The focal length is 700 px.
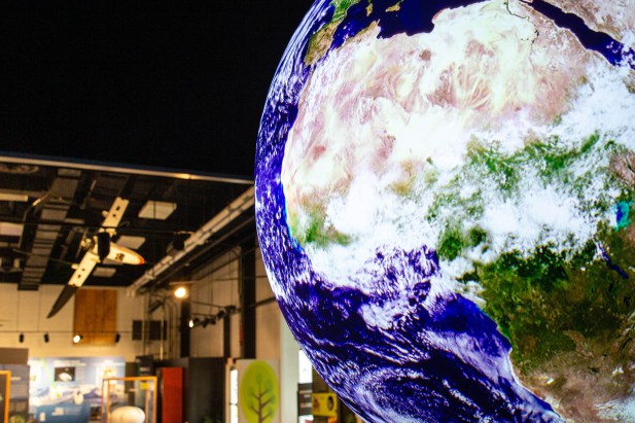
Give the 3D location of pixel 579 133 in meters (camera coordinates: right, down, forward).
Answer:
(0.39, -0.12, 1.01)

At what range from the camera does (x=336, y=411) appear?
12498 mm

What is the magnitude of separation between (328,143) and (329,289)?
0.25 meters

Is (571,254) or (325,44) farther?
(325,44)

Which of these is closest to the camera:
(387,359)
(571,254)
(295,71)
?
(571,254)

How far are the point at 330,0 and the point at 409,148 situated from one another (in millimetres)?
469

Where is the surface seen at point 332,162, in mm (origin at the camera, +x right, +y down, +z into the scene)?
(27, -84, 1207)

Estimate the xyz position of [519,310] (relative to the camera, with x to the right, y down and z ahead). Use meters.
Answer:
(0.31, 0.15, 1.05)

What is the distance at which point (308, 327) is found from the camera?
1.32 m

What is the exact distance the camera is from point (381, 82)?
3.85 feet

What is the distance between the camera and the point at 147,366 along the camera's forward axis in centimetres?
2178

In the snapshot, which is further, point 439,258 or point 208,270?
point 208,270

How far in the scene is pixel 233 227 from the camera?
16692mm

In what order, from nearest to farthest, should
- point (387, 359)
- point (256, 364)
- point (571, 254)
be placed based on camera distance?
point (571, 254), point (387, 359), point (256, 364)

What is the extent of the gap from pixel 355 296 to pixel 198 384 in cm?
2104

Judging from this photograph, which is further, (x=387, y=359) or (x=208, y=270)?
(x=208, y=270)

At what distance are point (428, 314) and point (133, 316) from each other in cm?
2580

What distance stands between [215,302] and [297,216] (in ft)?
73.6

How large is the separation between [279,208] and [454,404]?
48 cm

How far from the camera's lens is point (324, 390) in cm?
1351

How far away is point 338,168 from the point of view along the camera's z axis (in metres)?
1.20

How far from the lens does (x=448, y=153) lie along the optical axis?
1075mm

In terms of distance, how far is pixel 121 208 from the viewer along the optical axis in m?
13.7
